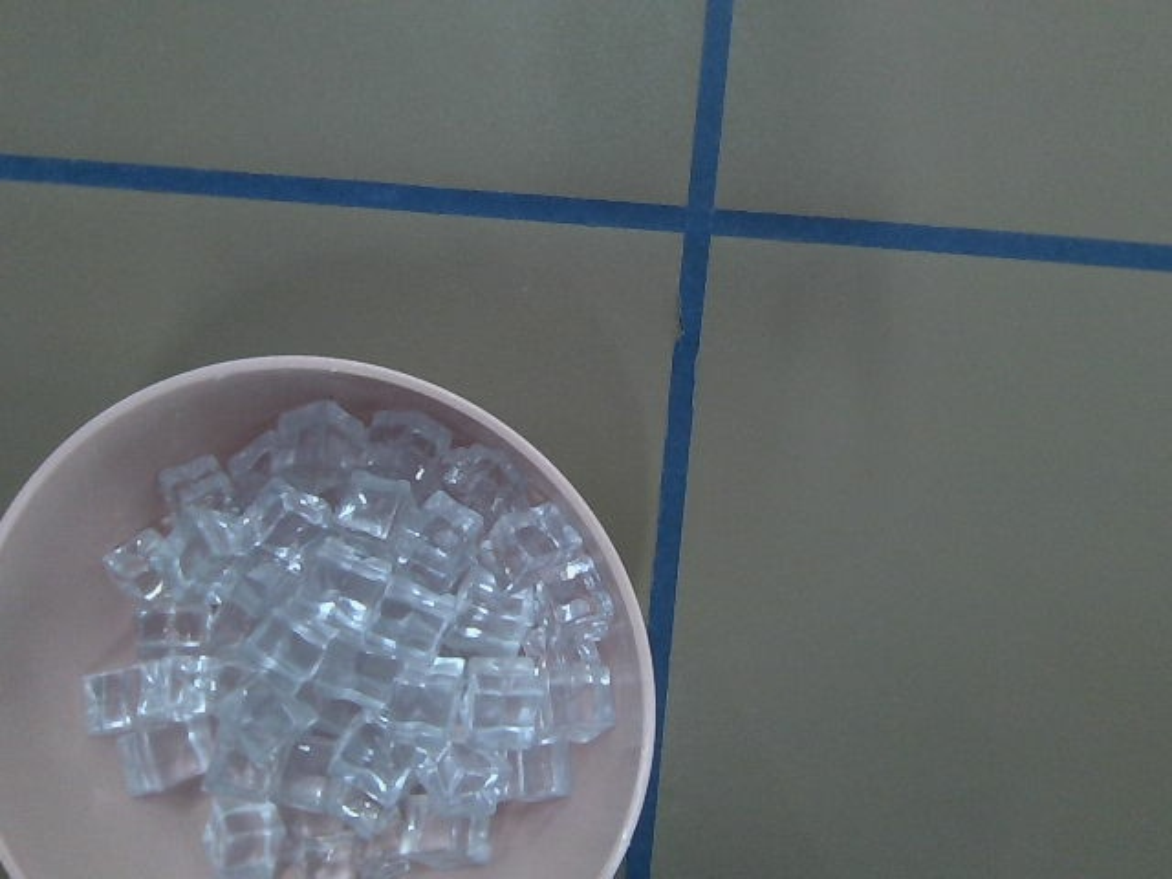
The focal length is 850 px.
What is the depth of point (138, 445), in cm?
25.9
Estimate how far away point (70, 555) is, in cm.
26.7
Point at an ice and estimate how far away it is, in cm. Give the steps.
Location: (169, 755)
Opposite edges: (123, 765), (211, 747)
Size in pixels = √((211 − 123)² + (765 − 747)²) = 90 px
Physical size ≈ 3.0 cm
Depth = focal length × physical size ÷ size in pixels = 850 × 3.0 ÷ 90 = 28.3 cm
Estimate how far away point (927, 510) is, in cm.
33.0
